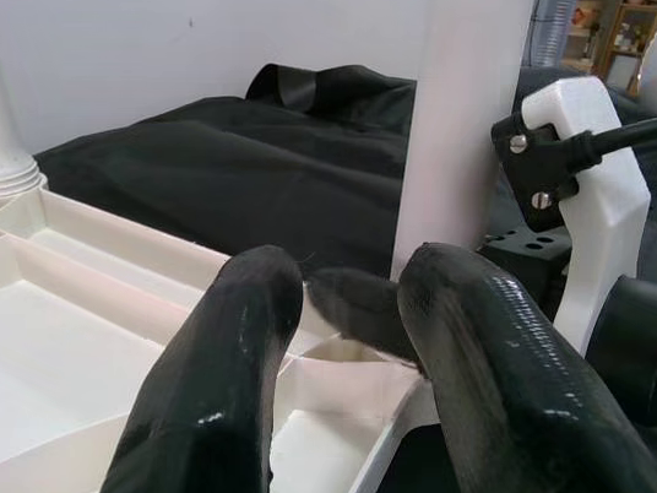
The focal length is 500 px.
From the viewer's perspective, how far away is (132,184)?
0.41 meters

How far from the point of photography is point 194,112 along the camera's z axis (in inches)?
22.62

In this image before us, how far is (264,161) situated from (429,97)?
25.8 centimetres

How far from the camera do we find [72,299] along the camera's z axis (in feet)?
0.90

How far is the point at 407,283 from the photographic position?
96mm

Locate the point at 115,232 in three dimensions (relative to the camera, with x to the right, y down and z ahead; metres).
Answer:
(-0.132, -0.009, 0.305)

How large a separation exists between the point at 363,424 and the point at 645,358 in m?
0.11

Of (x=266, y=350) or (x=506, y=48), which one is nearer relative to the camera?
(x=266, y=350)

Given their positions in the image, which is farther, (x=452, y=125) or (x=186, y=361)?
(x=452, y=125)

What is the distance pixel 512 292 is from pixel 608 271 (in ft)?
0.39

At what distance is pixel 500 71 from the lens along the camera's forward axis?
18.6 centimetres

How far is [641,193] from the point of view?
0.592 ft

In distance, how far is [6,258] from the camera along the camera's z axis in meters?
0.29

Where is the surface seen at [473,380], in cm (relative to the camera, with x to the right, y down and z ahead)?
(1.9, 1.8, 6.8)

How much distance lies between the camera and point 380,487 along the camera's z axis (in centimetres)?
19.3

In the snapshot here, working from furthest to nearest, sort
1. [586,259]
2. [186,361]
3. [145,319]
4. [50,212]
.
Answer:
[50,212]
[145,319]
[586,259]
[186,361]

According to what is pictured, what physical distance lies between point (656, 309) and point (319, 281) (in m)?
0.13

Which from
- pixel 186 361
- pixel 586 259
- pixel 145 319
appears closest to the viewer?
pixel 186 361

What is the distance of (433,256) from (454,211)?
0.13m

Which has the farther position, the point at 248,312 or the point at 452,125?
the point at 452,125

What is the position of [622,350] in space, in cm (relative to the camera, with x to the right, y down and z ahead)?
(9.5, 3.4, 16.6)

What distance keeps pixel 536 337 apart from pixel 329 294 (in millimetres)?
159

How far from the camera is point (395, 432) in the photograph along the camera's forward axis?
0.19 m
